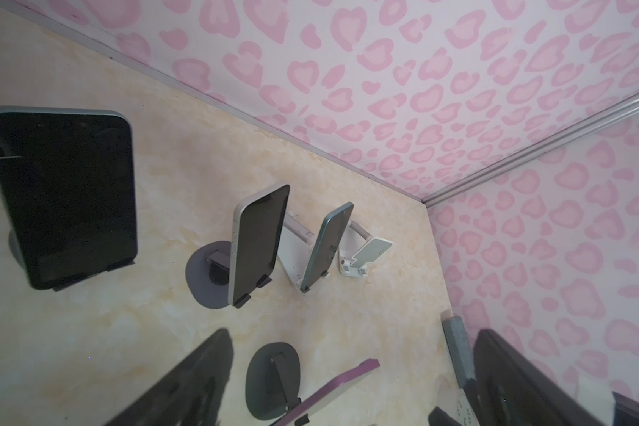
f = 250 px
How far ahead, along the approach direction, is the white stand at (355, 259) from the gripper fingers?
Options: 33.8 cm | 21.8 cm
33.8 cm

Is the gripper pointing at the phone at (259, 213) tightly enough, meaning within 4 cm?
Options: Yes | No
No

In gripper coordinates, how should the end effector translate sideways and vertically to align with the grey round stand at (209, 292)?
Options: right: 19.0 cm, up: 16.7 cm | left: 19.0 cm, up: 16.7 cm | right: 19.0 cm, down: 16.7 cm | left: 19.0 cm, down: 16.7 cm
left: 19.0 cm, down: 16.7 cm

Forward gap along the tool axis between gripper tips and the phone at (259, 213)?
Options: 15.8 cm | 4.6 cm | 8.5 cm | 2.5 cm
15.8 cm

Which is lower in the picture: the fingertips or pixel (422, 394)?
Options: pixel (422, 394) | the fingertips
pixel (422, 394)

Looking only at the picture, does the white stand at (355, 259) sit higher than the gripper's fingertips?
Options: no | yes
yes

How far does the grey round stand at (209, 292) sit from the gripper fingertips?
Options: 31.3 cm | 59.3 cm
31.3 cm

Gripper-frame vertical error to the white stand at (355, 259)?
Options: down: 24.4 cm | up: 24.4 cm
down: 24.4 cm

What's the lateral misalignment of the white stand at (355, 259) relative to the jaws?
right: 0.4 cm

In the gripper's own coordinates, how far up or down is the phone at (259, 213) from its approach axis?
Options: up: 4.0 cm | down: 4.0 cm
down: 4.0 cm

